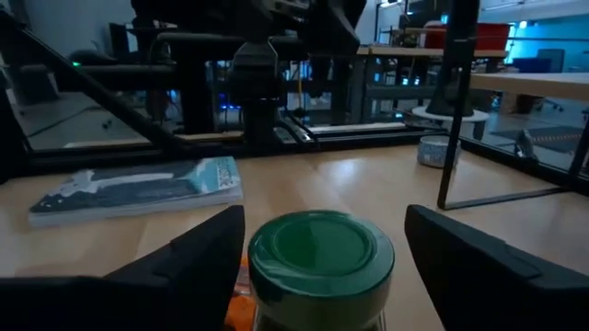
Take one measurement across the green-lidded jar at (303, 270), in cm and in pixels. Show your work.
True span ≈ 3.9 cm
Edges: (249, 270), (391, 270)
Span in the image = 391 − 249 = 142 px
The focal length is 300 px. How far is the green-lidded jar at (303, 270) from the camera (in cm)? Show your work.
Distance from the camera = focal length × true span / span in the image = 300 × 3.9 / 142 = 8.2 cm
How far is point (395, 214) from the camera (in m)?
0.33
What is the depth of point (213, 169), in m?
0.42
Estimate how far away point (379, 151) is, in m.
0.55
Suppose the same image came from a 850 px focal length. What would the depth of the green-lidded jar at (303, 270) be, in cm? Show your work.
Distance from the camera = focal length × true span / span in the image = 850 × 3.9 / 142 = 23.3 cm
